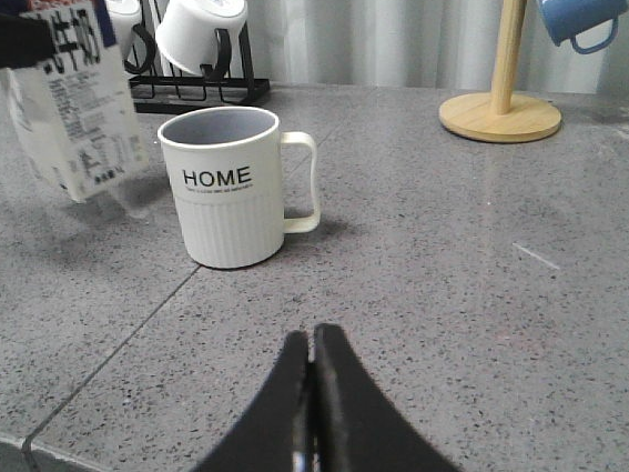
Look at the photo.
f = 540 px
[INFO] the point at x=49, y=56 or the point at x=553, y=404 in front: point at x=553, y=404
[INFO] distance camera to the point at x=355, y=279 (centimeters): 37.6
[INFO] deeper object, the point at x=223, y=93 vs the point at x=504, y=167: point at x=223, y=93
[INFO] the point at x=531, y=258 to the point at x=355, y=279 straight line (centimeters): 12.5
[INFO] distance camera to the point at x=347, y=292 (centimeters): 36.4
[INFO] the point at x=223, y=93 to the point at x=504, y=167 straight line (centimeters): 42.1
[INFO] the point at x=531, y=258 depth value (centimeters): 38.7
